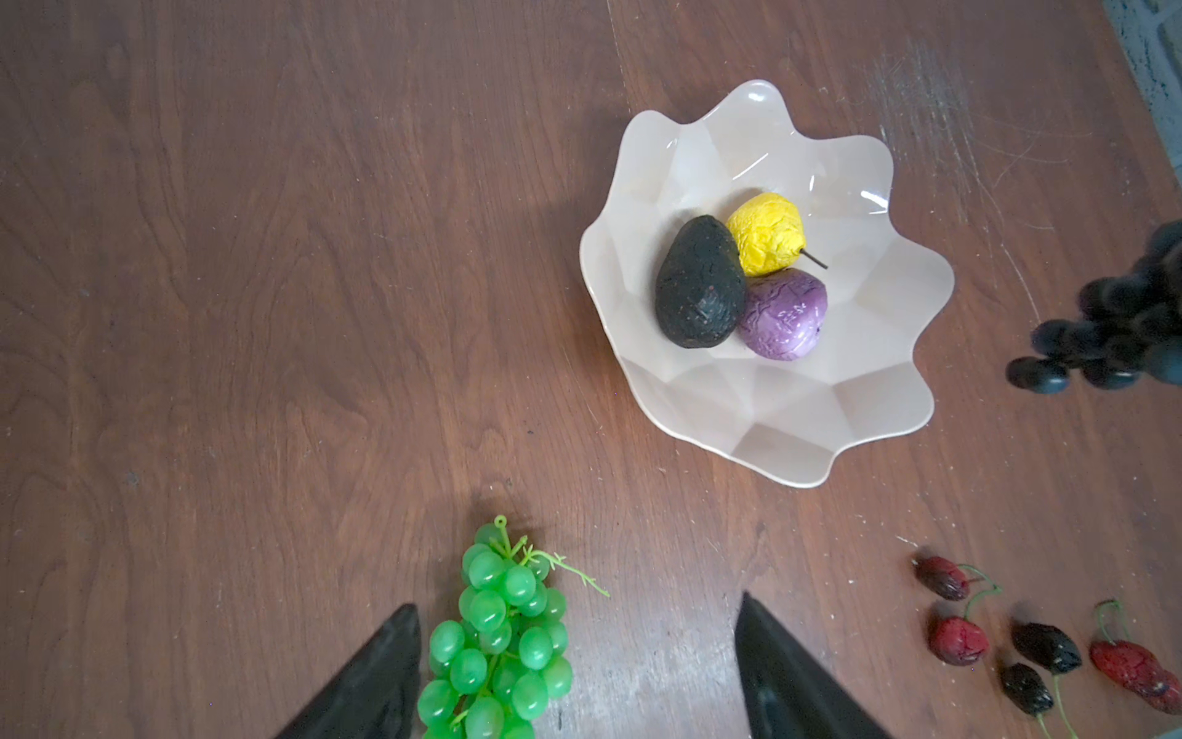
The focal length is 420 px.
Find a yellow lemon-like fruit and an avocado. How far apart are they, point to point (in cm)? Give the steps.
Yellow lemon-like fruit: at (765, 224), depth ~ 28.6 cm
Avocado: at (699, 275), depth ~ 26.2 cm
Offset in the image plane ~ 6.5 cm
Depth offset = 28.6 - 26.2 = 2.4 cm
Distance = sqrt(offset in the image plane**2 + depth offset**2) = sqrt(6.5**2 + 2.4**2) = 6.9 cm
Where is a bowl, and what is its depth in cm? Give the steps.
Position in the image: (777, 417)
Edges: (683, 125), (853, 446)
Size in pixels = sqrt((853 - 683)**2 + (446 - 125)**2) = 363 px
Actual size ~ 23.2 cm
Distance from the camera = focal length * actual size / size in pixels = 420 * 23.2 / 363 = 26.8 cm
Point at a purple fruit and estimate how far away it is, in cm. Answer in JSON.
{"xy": [785, 309], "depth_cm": 27.1}
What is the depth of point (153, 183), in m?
0.280
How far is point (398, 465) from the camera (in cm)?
27.1
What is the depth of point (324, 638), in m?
0.247
